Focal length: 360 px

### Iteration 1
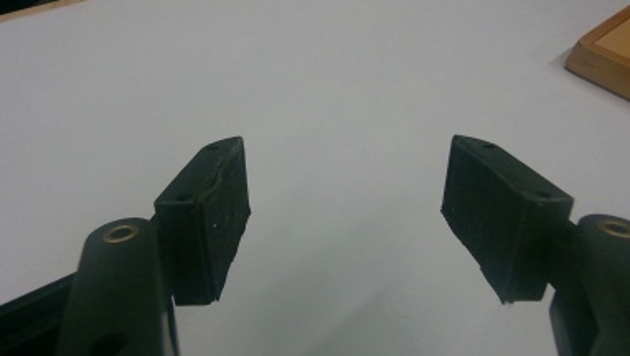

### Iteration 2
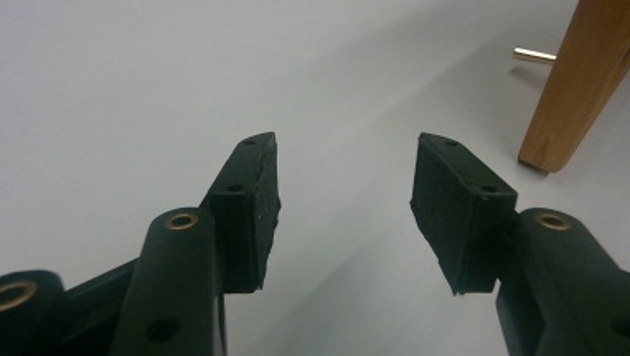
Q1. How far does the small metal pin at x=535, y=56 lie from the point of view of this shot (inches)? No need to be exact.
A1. roughly 10 inches

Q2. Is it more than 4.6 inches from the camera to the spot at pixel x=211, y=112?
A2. yes

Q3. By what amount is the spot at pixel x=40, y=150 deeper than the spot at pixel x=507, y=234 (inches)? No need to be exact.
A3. roughly 4 inches

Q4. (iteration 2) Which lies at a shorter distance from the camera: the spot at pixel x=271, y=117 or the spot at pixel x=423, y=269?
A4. the spot at pixel x=423, y=269

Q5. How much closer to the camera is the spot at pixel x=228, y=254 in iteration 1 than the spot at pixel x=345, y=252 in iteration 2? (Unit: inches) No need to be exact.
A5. 2 inches

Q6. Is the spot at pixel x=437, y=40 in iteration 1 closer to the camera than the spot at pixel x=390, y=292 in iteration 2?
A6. no

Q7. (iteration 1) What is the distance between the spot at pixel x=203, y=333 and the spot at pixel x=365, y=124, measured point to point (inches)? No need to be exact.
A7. roughly 6 inches

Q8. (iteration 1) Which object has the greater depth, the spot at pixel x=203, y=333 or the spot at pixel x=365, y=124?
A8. the spot at pixel x=365, y=124

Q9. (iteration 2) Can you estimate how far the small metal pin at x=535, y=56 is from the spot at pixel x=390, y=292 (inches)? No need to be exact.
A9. roughly 8 inches

